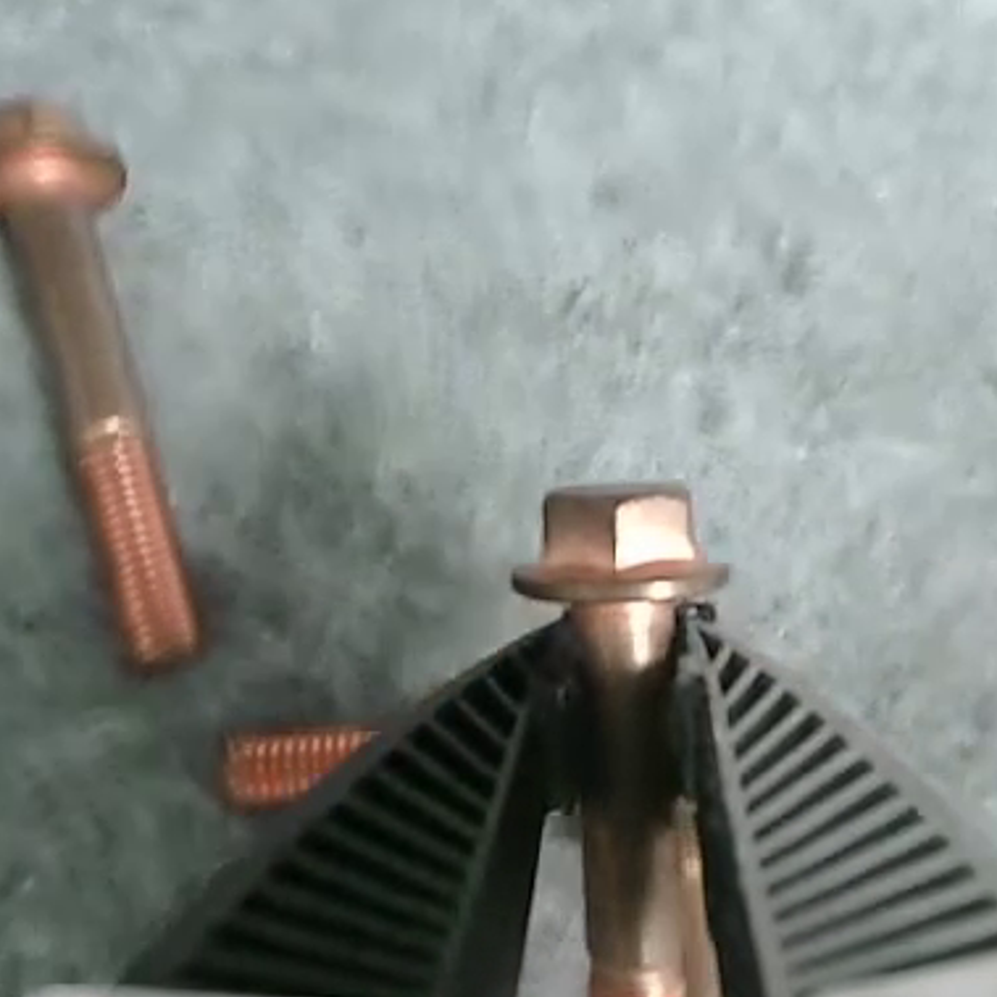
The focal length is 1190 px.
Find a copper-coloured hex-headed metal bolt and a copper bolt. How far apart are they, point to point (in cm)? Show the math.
Copper-coloured hex-headed metal bolt: pixel (30, 174), depth ≈ 15.3 cm
Copper bolt: pixel (272, 769), depth ≈ 13.8 cm
Difference in the image plane ≈ 8.1 cm
Depth difference = 15.3 - 13.8 = 1.5 cm
Straight-line distance = √(difference in the image plane² + depth difference²) = √(8.1² + 1.5²) = 8.2 cm
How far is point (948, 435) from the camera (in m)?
0.205
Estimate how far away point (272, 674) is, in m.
0.148
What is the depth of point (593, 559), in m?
0.116
